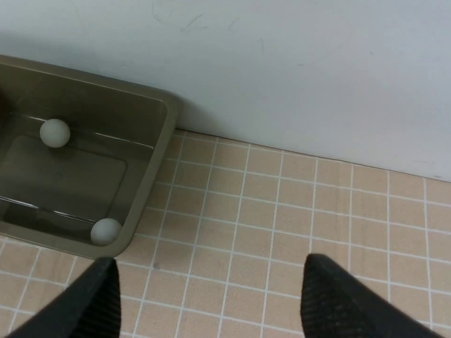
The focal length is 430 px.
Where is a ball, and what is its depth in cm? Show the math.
Position in the image: (55, 131)
Endpoints: (55, 119), (55, 147)
Size in pixels = 147 - 119 = 28 px
Actual size ≈ 3.9 cm
Distance from the camera = focal length × actual size / size in pixels = 430 × 3.9 / 28 = 59.9 cm
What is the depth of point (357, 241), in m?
0.543
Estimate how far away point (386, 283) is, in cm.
51.8
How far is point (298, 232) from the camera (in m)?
0.550
